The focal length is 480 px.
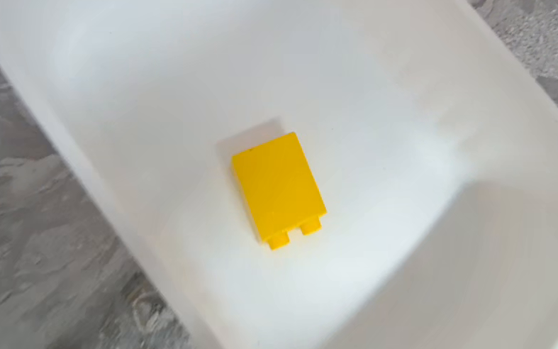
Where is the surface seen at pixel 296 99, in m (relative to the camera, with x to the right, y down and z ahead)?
(0.009, -0.036, 0.242)

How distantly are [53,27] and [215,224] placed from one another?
107mm

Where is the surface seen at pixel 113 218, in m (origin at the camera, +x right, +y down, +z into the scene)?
(-0.052, 0.012, 0.155)

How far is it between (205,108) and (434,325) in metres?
0.144

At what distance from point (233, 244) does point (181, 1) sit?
0.386ft

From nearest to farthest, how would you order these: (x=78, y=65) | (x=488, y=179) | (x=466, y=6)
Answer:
(x=466, y=6) → (x=78, y=65) → (x=488, y=179)

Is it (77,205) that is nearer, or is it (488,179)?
(77,205)

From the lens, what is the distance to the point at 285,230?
0.698 feet

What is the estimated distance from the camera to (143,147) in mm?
222

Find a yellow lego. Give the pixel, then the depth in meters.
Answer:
(279, 188), 0.215 meters

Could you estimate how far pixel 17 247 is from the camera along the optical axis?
0.689ft

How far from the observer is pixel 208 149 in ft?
0.749

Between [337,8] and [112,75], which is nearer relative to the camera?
[112,75]

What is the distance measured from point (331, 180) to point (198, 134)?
68 mm

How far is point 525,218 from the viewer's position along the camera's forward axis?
0.220 m

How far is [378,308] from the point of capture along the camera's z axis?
8.85 inches

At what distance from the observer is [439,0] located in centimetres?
20.3

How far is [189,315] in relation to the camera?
6.00 inches
